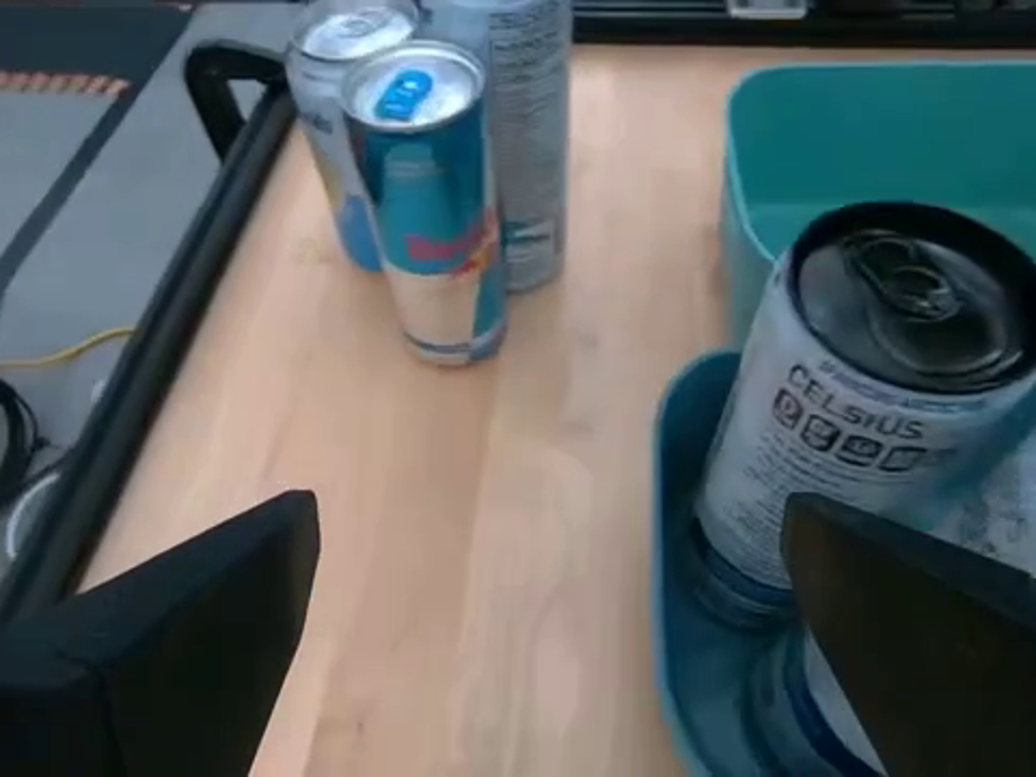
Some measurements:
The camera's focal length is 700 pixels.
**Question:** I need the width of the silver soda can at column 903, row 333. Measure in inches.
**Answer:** 2.0

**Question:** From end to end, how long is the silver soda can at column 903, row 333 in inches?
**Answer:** 4.4

